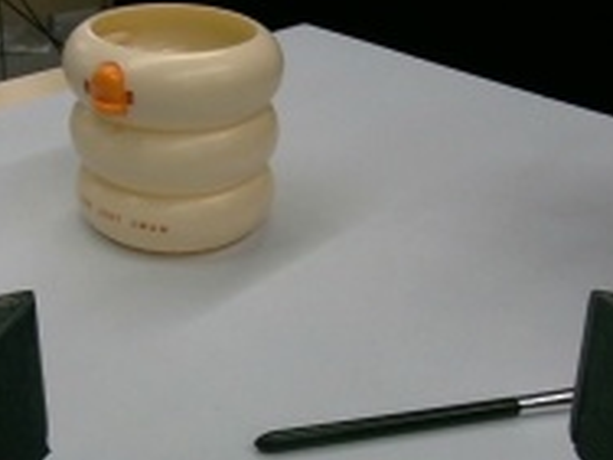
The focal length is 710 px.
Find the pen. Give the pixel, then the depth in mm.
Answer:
(409, 419), 261 mm

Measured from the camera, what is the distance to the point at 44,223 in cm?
35.9

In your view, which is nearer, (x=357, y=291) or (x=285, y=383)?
(x=285, y=383)

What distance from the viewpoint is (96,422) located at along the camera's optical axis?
247 mm

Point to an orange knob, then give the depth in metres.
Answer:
(109, 89), 0.295 metres

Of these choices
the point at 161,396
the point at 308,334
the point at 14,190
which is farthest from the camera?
the point at 14,190

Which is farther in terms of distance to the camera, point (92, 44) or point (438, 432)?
point (92, 44)

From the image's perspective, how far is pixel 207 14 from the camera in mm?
366

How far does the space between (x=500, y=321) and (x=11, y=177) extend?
27.5 cm

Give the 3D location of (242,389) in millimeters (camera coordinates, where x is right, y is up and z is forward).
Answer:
(-25, -62, 270)

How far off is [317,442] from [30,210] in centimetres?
21.0

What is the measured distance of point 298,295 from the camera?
32.8cm

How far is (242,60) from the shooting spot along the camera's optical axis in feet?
1.020

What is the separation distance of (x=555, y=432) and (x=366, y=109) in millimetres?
318

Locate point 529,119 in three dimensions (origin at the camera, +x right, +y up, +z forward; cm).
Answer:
(16.5, 8.2, 54.8)

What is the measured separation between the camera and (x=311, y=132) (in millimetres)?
492

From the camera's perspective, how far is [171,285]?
0.324 meters

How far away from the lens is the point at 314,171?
17.33 inches

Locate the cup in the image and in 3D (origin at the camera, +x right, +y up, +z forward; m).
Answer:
(171, 128), at (-0.059, 0.043, 0.307)

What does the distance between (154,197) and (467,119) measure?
29.1 cm
